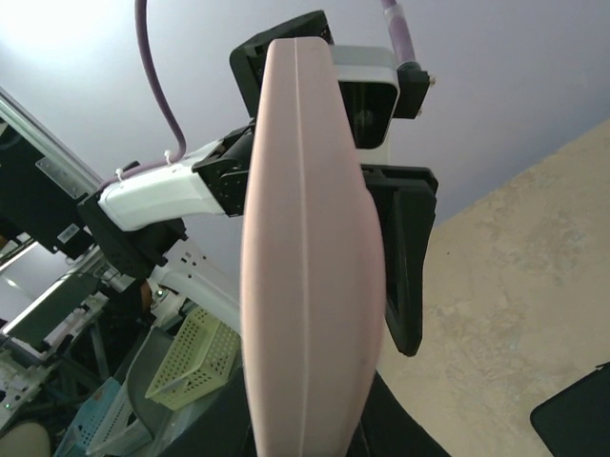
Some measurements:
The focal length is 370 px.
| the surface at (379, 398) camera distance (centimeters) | 6 |
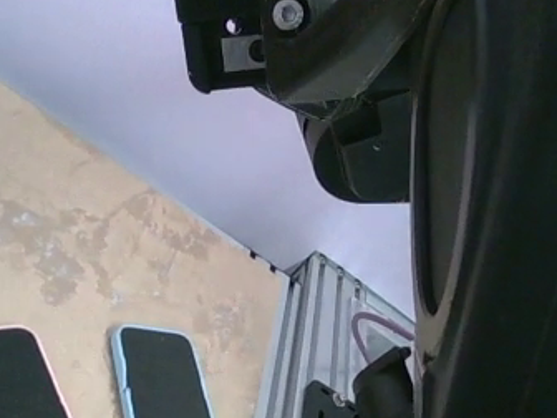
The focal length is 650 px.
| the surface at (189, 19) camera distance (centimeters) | 17 |
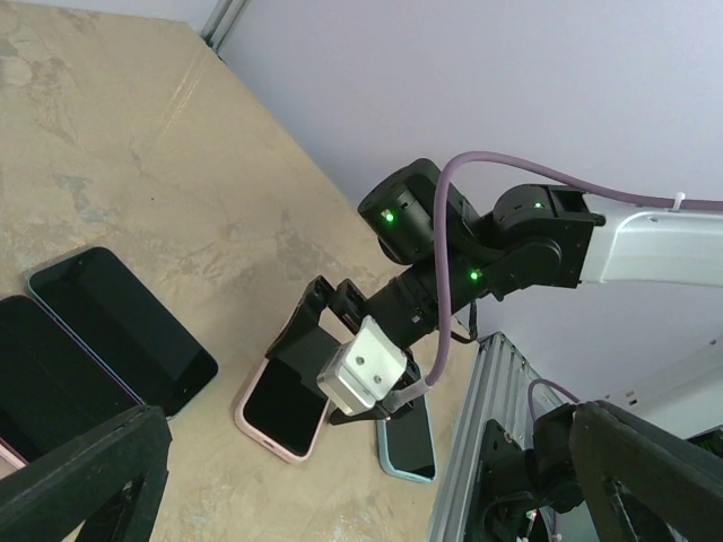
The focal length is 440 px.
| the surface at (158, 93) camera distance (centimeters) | 55 |
